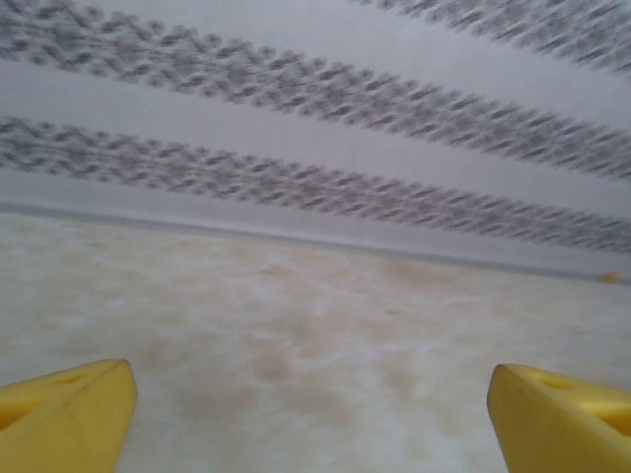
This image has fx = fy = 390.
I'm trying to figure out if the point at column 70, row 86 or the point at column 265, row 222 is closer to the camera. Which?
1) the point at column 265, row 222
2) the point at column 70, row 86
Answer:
2)
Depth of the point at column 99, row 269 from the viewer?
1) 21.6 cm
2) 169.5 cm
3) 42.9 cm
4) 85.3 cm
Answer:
3)
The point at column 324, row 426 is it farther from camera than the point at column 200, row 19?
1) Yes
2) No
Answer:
2)
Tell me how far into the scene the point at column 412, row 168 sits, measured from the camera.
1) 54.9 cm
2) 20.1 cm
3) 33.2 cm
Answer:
1)
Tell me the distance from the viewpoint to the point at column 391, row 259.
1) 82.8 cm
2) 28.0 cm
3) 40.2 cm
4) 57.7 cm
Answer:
4)
